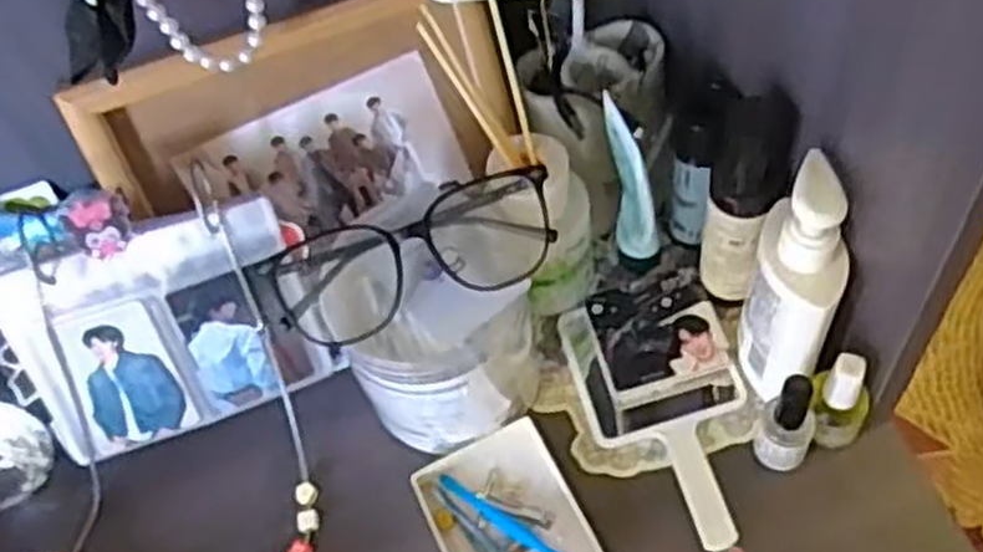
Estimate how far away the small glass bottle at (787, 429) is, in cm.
51.4
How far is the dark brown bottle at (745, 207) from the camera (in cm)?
54.2
